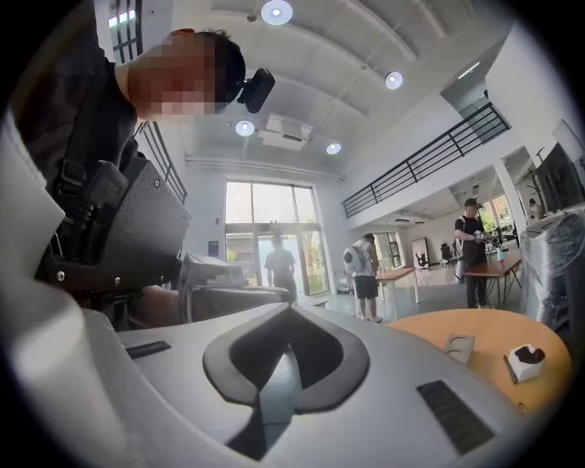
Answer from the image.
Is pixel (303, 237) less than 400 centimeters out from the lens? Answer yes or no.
No
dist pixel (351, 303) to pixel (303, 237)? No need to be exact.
About 305 centimeters
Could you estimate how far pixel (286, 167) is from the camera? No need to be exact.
About 540 centimeters
